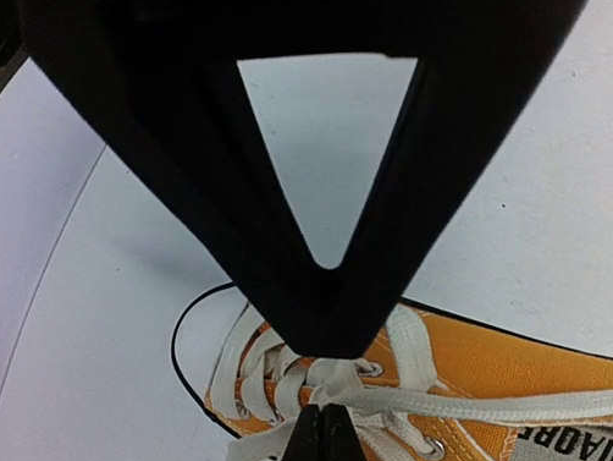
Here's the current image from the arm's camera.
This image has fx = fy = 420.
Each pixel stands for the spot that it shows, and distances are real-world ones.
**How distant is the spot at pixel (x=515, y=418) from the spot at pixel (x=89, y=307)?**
~13.8 inches

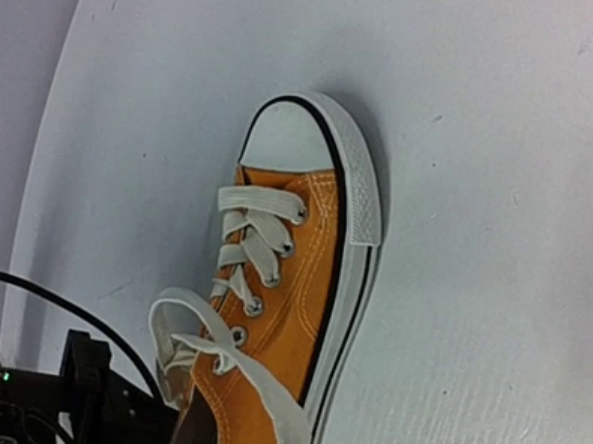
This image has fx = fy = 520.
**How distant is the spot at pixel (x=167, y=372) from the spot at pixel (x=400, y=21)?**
~9.1 inches

